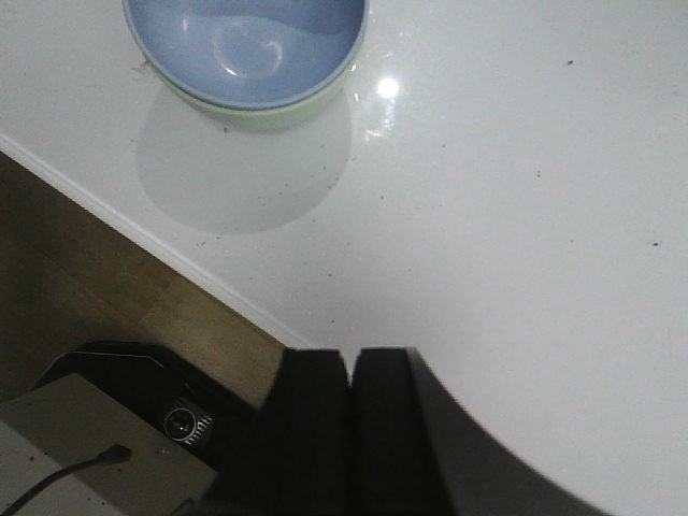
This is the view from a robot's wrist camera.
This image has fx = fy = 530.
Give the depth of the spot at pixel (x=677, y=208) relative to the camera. Around 34.5 cm
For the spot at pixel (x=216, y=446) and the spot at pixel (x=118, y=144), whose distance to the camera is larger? The spot at pixel (x=216, y=446)
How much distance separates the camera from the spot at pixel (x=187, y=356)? Around 108.2 cm
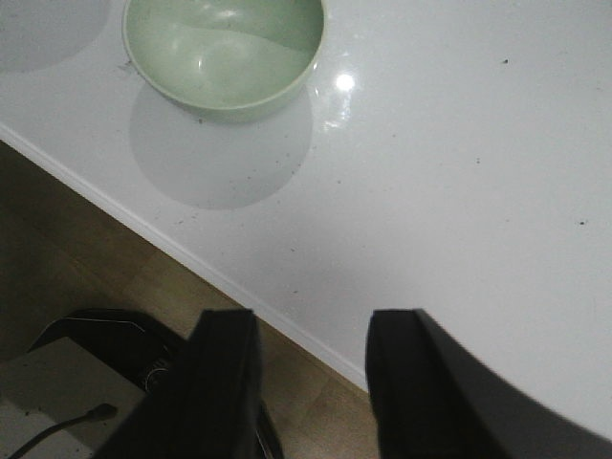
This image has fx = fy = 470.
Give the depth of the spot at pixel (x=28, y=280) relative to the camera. Around 110.6 cm
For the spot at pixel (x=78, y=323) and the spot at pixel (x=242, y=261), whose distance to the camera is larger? The spot at pixel (x=78, y=323)
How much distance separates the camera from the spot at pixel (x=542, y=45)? Around 38.3 cm
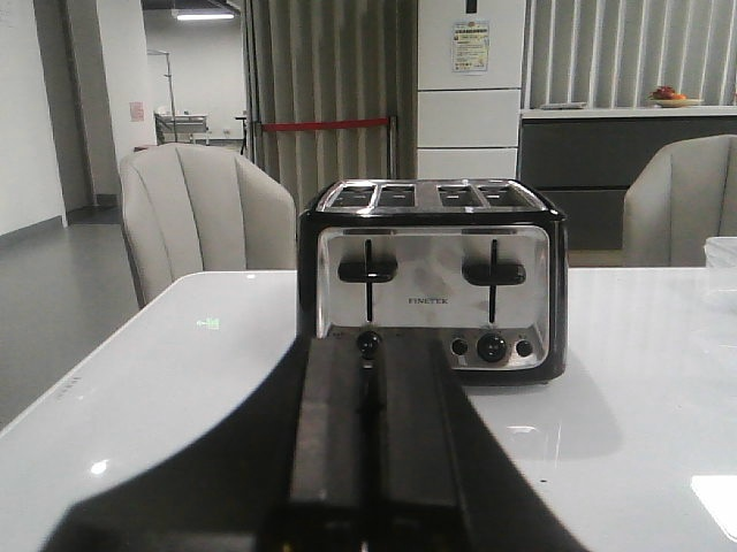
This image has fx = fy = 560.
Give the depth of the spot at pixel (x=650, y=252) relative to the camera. Around 162.0 cm
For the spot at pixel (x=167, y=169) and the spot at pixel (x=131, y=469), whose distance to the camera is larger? The spot at pixel (x=167, y=169)
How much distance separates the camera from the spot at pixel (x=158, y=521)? Around 6.2 cm
